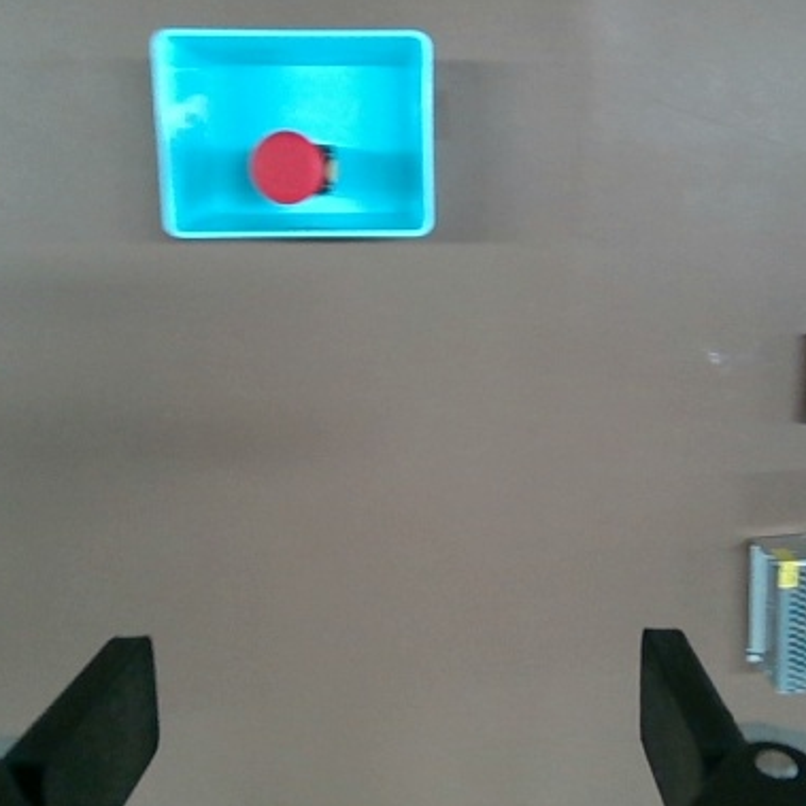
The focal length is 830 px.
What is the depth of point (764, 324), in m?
0.55
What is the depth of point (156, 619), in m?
0.56
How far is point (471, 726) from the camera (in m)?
0.59
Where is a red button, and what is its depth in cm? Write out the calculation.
Location: (286, 162)
Opposite edges: (252, 168), (326, 168)
Size in the image = 326 - 252 = 74 px
True size ≈ 3.9 cm
Distance from the camera = focal length * true size / size in the image = 830 * 3.9 / 74 = 43.7 cm
